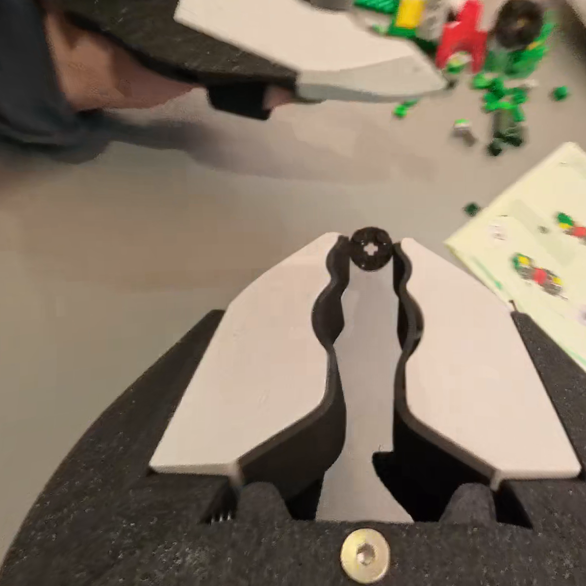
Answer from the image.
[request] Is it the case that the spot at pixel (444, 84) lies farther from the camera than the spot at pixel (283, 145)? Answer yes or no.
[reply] no
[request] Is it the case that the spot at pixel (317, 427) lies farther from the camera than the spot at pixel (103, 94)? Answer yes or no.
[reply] no
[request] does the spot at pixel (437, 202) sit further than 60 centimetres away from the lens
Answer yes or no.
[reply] no
